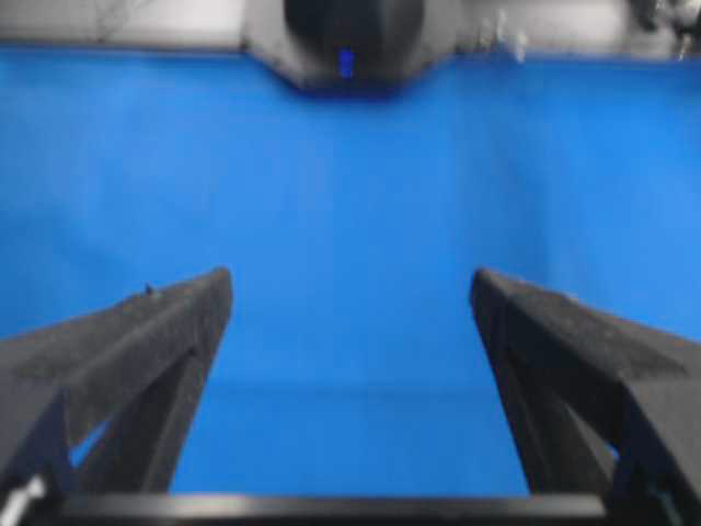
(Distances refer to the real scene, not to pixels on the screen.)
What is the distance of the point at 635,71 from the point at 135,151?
41.5cm

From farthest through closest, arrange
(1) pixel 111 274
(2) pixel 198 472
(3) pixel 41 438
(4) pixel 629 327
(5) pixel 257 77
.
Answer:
(5) pixel 257 77 > (1) pixel 111 274 > (2) pixel 198 472 > (4) pixel 629 327 > (3) pixel 41 438

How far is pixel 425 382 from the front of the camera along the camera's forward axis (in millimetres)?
418

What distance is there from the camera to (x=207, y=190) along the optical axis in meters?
0.508

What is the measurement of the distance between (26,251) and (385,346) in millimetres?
250

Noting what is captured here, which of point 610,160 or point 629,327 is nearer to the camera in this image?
point 629,327

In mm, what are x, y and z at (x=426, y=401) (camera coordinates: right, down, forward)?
(52, 84, 411)

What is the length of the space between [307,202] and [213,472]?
0.205 metres

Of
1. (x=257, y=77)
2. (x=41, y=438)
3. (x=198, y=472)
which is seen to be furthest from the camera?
(x=257, y=77)

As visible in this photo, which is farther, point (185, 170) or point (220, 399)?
point (185, 170)

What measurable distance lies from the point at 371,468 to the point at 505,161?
0.265 meters

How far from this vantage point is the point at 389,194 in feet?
1.673

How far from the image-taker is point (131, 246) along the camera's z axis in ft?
1.561

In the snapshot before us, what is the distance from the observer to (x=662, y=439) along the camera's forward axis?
0.281 feet

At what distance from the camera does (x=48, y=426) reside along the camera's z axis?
8.9 centimetres

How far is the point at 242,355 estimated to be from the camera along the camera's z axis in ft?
1.398

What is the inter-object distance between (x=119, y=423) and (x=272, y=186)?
15.29 inches

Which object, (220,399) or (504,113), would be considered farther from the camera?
(504,113)

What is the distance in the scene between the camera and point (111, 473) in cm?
12.5

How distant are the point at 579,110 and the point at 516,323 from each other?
1.603ft

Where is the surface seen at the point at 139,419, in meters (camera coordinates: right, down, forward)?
(-0.038, 0.031, 0.133)

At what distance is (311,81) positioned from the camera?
559 mm

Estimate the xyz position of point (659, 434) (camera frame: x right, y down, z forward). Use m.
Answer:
(0.040, 0.022, 0.086)
